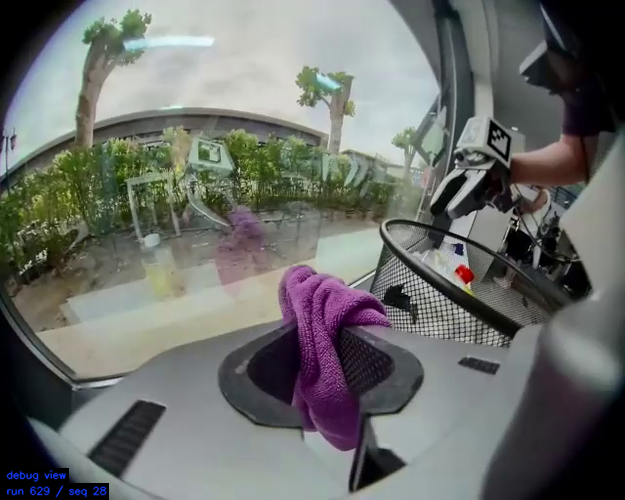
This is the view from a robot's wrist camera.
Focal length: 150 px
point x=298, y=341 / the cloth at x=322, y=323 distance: 2 centimetres
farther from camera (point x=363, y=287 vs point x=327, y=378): point x=363, y=287
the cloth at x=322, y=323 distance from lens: 10 centimetres
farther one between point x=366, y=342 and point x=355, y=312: point x=355, y=312
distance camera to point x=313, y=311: 10 centimetres
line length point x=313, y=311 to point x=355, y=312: 3 centimetres
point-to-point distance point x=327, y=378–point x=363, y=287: 33 centimetres
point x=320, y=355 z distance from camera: 9 centimetres
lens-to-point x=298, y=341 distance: 9 centimetres
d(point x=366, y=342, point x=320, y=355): 4 centimetres
